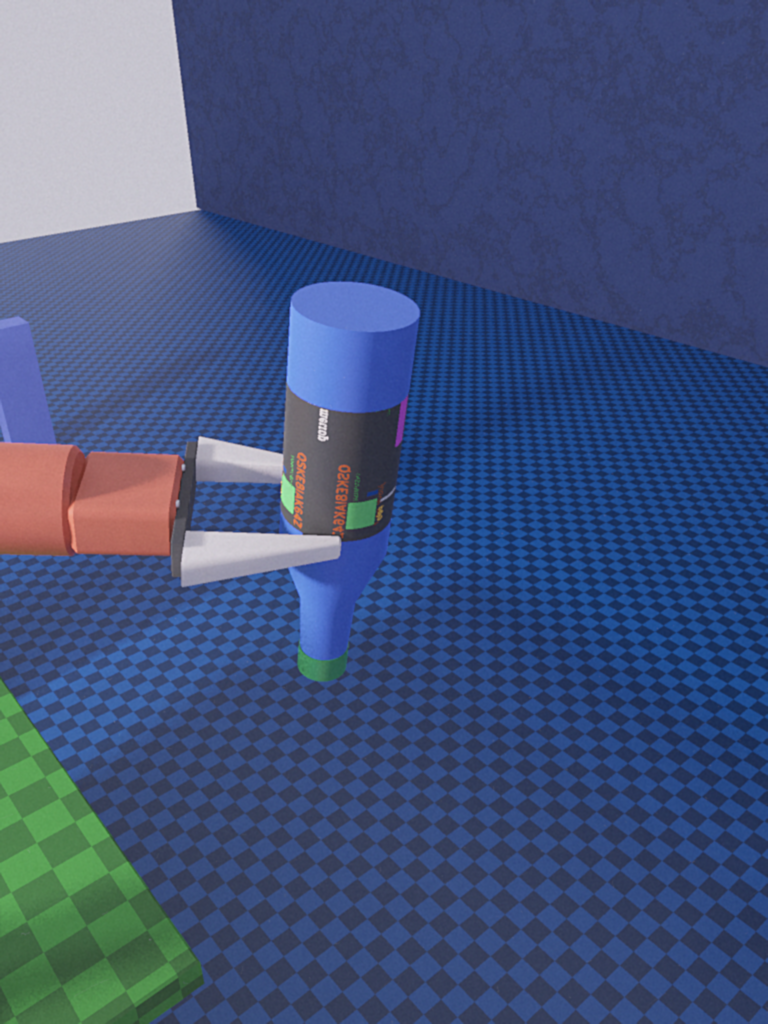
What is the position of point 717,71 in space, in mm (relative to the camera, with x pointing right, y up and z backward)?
(1133, 1496, -2987)

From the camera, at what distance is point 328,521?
442 millimetres

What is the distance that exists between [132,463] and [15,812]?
419 millimetres

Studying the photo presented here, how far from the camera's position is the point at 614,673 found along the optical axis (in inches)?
70.08

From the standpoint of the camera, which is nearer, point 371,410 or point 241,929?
point 371,410

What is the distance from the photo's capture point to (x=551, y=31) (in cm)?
341.5

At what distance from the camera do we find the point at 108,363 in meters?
3.37

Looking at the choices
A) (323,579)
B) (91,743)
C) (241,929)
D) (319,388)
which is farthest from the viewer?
(91,743)

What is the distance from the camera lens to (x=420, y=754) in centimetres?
159.9

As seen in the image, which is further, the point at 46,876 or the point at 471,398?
the point at 471,398

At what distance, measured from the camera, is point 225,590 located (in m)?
2.06

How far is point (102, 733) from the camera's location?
166.0cm

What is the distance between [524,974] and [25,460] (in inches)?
43.89

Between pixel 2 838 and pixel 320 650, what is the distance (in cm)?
37.6

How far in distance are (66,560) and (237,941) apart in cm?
117.7

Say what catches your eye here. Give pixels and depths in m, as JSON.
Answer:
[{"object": "bottle", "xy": [343, 449], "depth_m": 0.418}]

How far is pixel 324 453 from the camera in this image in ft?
1.38

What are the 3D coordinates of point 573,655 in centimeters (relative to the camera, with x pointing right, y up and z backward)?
(39.4, -29.9, -183.1)
